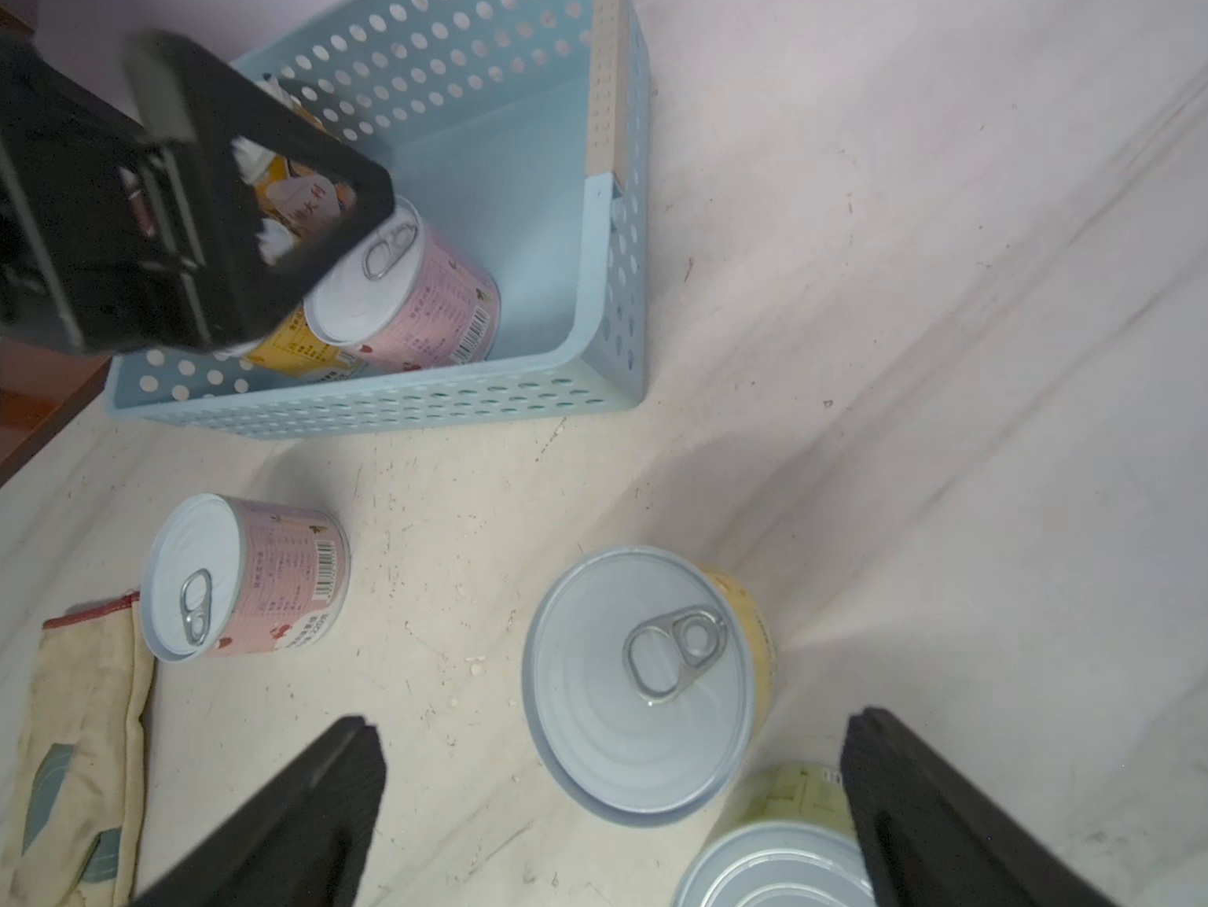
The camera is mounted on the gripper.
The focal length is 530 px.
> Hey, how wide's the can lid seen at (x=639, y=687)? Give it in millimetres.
74
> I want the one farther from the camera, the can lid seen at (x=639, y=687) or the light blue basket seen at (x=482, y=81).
light blue basket
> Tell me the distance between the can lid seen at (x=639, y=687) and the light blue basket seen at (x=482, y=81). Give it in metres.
0.322
